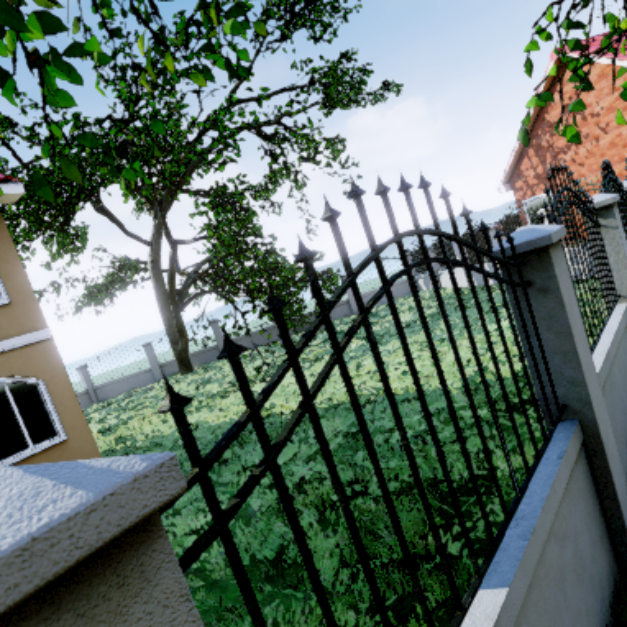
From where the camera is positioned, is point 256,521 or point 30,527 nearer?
point 30,527

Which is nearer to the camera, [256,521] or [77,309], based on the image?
[256,521]

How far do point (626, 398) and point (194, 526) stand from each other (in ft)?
17.1

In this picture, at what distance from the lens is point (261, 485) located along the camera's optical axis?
7.61 meters

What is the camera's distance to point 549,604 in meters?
2.54

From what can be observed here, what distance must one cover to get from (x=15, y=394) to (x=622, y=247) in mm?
10772

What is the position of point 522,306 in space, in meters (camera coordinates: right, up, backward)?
(1.48, 0.04, -3.71)

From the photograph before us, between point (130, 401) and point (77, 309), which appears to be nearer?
point (130, 401)

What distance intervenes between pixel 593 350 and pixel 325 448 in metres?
4.04

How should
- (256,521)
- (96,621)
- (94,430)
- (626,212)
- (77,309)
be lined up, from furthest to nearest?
(77,309), (94,430), (626,212), (256,521), (96,621)

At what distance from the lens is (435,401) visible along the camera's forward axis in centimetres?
820

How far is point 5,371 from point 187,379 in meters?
14.3

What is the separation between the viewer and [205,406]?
15763 millimetres

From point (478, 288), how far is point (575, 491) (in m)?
18.7

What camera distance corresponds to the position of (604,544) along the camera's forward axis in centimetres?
357

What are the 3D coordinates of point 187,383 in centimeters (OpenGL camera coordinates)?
(-532, -304, -2212)

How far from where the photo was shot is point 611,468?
364cm

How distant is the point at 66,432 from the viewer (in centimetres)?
1094

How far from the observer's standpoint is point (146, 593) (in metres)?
0.85

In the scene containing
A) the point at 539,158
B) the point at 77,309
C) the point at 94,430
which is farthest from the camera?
the point at 77,309

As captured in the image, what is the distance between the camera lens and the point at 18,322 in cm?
1079

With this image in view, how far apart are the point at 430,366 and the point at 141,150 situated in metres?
11.5

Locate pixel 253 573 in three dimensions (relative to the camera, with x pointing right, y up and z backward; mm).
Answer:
(-631, -2756, -5346)
